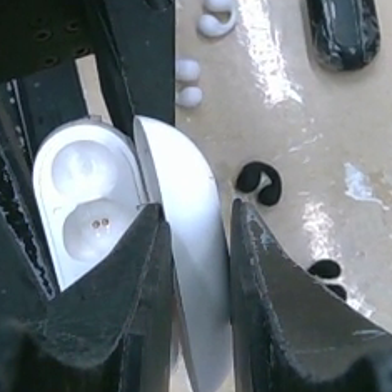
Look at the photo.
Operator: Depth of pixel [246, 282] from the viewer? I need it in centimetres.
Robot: I'd say 9.7 cm.
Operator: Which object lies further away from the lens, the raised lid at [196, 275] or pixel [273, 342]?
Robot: The raised lid at [196, 275] lies farther out.
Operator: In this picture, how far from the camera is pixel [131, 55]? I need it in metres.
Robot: I'd say 0.148 m.
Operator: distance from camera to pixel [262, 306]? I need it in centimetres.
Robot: Close to 8.6 cm.
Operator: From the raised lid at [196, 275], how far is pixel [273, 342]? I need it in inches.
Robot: Just about 2.5 in.
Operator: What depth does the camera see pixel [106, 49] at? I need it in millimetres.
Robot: The depth is 153 mm.
